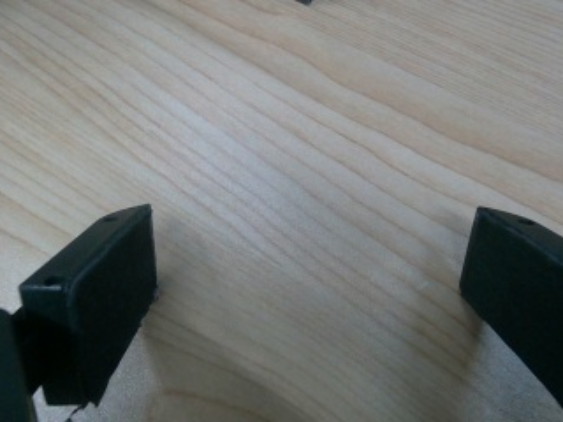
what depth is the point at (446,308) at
10.1 centimetres
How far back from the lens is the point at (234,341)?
9.6 centimetres
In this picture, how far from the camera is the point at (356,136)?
12.5 centimetres
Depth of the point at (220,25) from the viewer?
14.9 centimetres
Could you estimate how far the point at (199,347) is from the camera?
9.5 centimetres
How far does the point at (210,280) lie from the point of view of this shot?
10.3 centimetres
